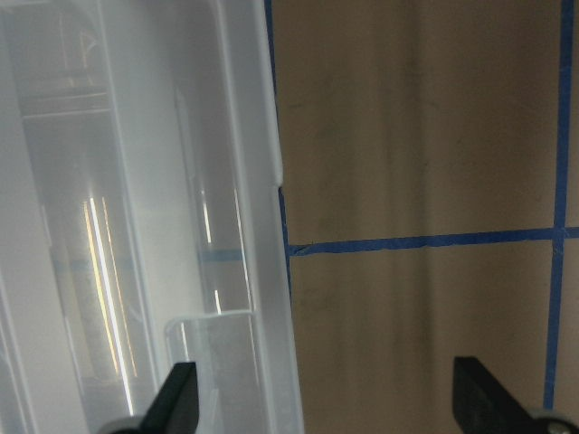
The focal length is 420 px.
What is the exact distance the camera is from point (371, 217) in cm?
35.6

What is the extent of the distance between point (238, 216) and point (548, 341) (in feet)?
0.987

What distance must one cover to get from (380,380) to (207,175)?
0.240 meters

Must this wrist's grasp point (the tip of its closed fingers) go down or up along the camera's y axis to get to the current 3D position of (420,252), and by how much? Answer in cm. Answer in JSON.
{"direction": "up", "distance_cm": 2.7}

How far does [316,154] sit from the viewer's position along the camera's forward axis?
0.345 metres

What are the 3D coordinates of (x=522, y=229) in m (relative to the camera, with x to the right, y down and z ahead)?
(0.198, 0.010, 0.360)

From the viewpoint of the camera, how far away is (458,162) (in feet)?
1.144

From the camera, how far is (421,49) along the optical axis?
33.2 cm

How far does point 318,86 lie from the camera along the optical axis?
336 millimetres

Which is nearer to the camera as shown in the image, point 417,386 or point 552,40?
point 552,40

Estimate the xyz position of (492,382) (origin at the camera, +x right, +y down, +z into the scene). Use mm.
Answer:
(60, 49, 124)

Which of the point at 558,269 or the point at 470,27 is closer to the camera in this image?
the point at 470,27

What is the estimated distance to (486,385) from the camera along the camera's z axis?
0.403ft

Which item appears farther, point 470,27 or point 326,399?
point 326,399

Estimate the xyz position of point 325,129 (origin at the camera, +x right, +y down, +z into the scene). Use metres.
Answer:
(0.027, -0.071, 0.342)

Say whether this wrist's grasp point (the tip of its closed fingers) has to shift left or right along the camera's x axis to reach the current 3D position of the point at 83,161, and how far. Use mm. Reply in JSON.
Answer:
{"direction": "left", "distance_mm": 177}

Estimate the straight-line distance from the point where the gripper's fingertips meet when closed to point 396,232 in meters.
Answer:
0.218

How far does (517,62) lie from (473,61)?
3.6 centimetres

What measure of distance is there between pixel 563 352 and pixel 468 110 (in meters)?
0.238

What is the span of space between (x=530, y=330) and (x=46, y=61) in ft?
1.527

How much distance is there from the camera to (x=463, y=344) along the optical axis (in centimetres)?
37.9

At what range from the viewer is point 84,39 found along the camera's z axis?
1.060 feet

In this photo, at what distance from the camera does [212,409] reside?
0.377 metres

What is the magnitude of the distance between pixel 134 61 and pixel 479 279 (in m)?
0.338

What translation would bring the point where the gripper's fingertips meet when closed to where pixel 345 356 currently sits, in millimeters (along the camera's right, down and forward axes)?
(37, 68, 219)
